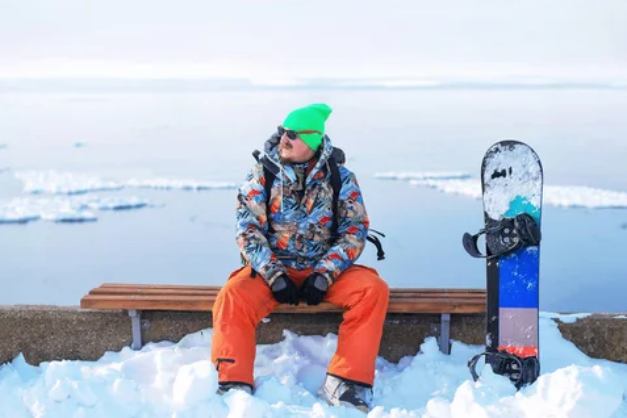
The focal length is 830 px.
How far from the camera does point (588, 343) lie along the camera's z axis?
4.05 m

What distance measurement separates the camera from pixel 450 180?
41.4 feet

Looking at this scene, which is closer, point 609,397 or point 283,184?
point 609,397

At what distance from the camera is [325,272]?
380 cm

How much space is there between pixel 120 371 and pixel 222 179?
9138 millimetres

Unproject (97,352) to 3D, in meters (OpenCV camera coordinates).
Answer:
(-1.10, 0.73, 4.23)

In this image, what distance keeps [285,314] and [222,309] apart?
21.1 inches

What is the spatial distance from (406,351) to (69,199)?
29.4 ft

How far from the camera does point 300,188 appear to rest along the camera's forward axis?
3.94 metres

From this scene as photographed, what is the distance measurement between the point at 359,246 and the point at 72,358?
5.18 ft

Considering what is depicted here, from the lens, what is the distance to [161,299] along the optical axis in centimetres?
406

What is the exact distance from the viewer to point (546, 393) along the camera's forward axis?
3.19m

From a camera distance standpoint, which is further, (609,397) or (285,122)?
(285,122)

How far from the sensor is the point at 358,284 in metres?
3.77

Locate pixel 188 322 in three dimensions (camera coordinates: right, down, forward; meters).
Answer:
(-0.64, 0.58, 4.22)

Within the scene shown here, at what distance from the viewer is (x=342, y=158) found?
3996 millimetres

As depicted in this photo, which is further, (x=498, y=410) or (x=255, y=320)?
(x=255, y=320)

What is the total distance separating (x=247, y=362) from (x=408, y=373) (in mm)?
806

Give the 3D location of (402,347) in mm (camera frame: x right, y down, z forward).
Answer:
(453, 703, 4171)

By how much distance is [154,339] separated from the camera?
4.24 m

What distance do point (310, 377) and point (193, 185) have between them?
8.98m
